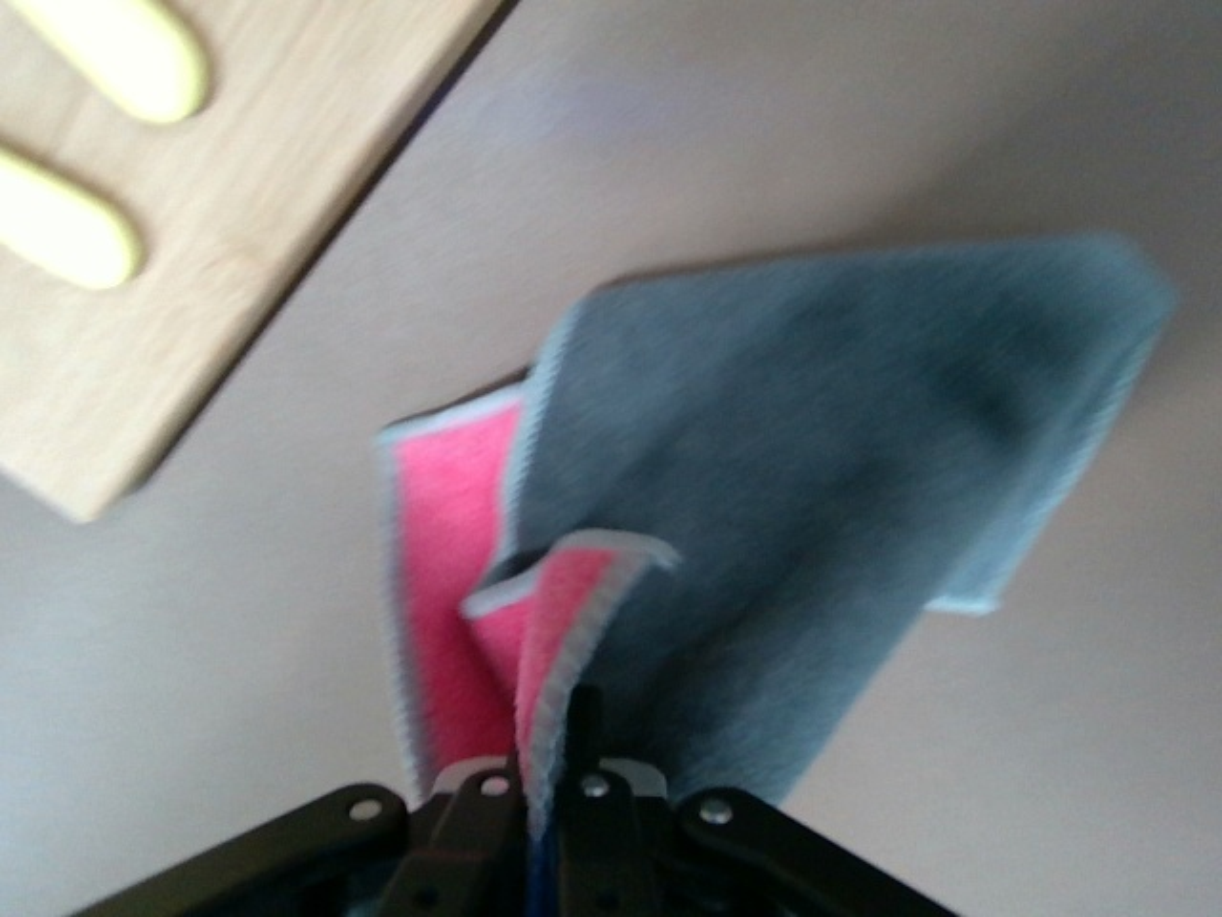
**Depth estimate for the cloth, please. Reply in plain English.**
The z-distance from the camera to the cloth is 196 mm.

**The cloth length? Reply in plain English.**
The longest measurement of the cloth is around 194 mm.

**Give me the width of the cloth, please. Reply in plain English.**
The span of the cloth from edge to edge is 126 mm.

